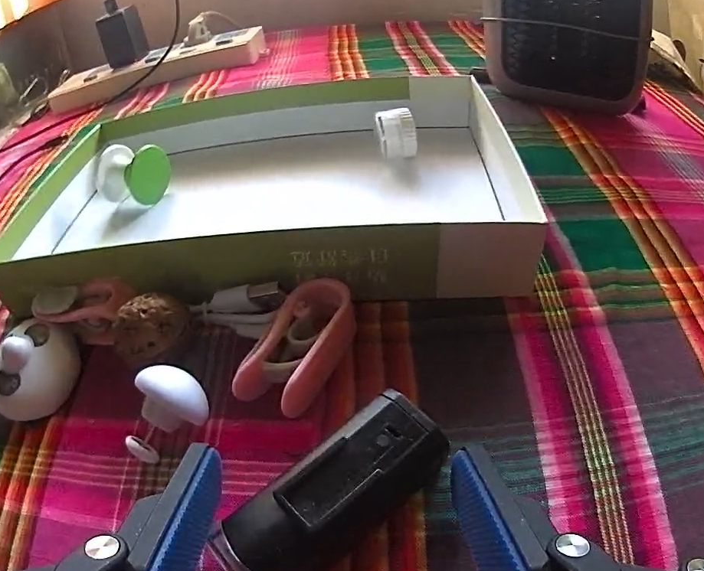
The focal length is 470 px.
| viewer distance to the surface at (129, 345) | 15 cm |
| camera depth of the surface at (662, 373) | 14 cm |
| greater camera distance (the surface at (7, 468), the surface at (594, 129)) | The surface at (594, 129) |
